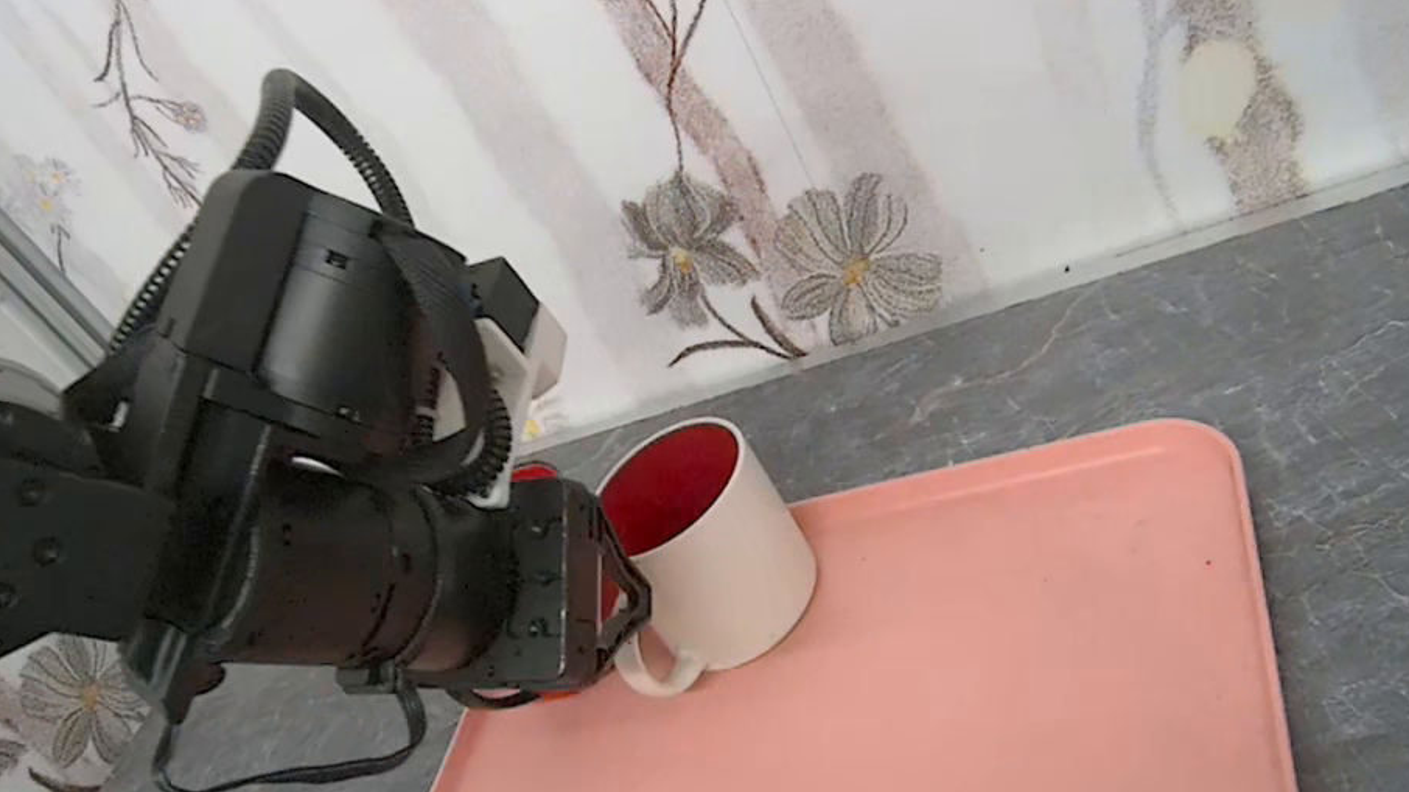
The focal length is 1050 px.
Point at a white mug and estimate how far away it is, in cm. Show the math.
Location: (722, 556)
Edges: (641, 444), (739, 664)
Span in the image = sqrt((739 - 641)**2 + (664 - 444)**2) = 241 px
Actual span ~ 11.0 cm
Distance from the camera = focal length * actual span / span in the image = 1050 * 11.0 / 241 = 47.9 cm
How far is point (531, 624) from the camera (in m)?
0.357
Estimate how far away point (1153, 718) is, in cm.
36.4
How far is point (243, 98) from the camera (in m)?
0.702
